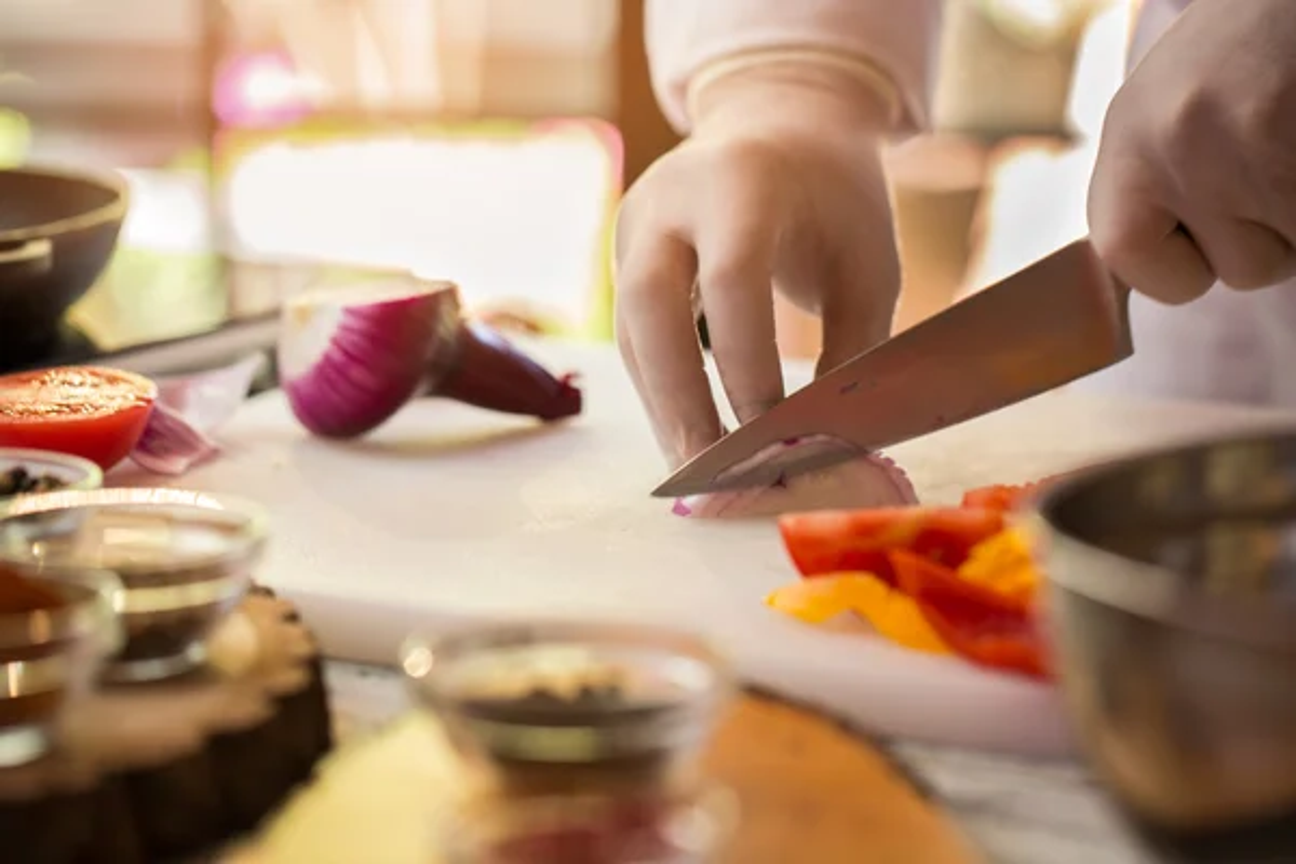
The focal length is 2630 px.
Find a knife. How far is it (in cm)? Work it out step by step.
Pixel: (934, 374)
Edge pixels: (657, 495), (1128, 288)
Size in the image = √((1128 − 657)² + (495 − 288)²) = 514 px
Actual size ≈ 18.1 cm
Depth = focal length × actual size / size in the image = 2630 × 18.1 / 514 = 92.6 cm
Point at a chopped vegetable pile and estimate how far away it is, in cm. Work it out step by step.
Pixel: (923, 577)
Edge pixels: (787, 549), (1037, 599)
Size in the image = √((1037 − 787)² + (599 − 549)²) = 255 px
Actual size ≈ 7.6 cm
Depth = focal length × actual size / size in the image = 2630 × 7.6 / 255 = 78.4 cm
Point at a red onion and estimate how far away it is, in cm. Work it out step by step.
Pixel: (402, 359)
Edge pixels: (279, 344), (571, 376)
Size in the image = √((571 − 279)² + (376 − 344)²) = 294 px
Actual size ≈ 11.8 cm
Depth = focal length × actual size / size in the image = 2630 × 11.8 / 294 = 105.6 cm
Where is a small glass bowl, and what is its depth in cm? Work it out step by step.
Pixel: (571, 700)
Edge pixels: (415, 687), (726, 705)
Size in the image = √((726 − 415)² + (705 − 687)²) = 312 px
Actual size ≈ 7.4 cm
Depth = focal length × actual size / size in the image = 2630 × 7.4 / 312 = 62.4 cm
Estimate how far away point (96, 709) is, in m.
0.66
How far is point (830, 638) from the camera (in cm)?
77.2
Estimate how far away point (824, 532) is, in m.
0.81
